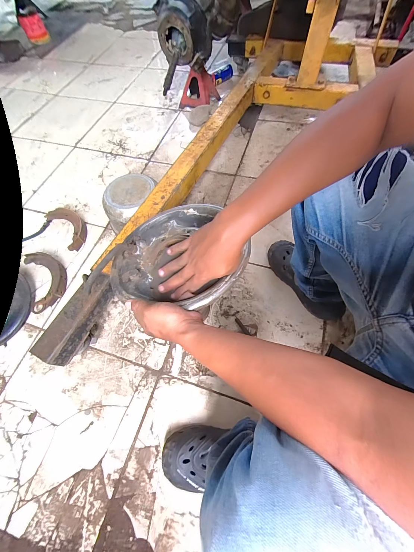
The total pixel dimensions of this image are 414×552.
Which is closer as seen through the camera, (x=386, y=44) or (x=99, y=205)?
(x=99, y=205)

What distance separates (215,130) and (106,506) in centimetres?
111.8

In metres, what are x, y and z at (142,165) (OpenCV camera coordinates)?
(-0.286, -0.486, 1.004)

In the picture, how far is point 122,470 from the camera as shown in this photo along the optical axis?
53.1cm

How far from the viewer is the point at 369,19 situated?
145.9cm

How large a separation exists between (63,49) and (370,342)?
220.7 cm

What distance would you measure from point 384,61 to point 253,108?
2.036ft

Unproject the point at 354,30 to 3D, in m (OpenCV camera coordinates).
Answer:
(0.946, -1.569, 1.456)

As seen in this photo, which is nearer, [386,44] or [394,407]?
[394,407]

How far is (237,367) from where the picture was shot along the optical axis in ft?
0.810

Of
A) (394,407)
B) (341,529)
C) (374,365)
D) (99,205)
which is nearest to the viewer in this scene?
(341,529)

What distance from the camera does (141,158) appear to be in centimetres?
102.8

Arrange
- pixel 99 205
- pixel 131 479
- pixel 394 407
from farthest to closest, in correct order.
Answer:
pixel 99 205 → pixel 131 479 → pixel 394 407

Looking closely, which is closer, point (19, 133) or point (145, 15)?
point (19, 133)

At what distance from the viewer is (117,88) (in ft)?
4.150

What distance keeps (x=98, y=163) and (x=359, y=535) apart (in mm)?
1231

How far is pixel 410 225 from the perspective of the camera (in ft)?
1.046

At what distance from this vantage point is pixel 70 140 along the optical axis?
1.090 metres

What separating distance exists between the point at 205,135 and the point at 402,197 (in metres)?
0.688

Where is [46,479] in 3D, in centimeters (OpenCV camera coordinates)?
(-37.3, 47.1, 52.8)

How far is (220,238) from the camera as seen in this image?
1.013 feet

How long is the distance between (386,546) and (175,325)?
0.255 metres

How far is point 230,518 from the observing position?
156mm
